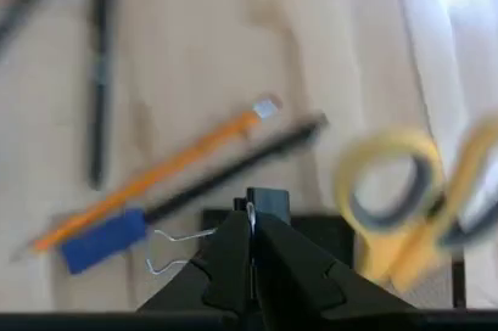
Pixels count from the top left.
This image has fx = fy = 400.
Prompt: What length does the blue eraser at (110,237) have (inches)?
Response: About 2.0in.

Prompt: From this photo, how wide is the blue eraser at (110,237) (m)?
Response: About 0.019m.

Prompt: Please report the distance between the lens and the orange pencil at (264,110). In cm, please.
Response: About 26.6cm.

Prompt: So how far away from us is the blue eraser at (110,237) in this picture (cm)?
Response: About 23.3cm.

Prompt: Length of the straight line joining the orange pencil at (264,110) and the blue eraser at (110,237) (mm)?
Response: About 128mm.

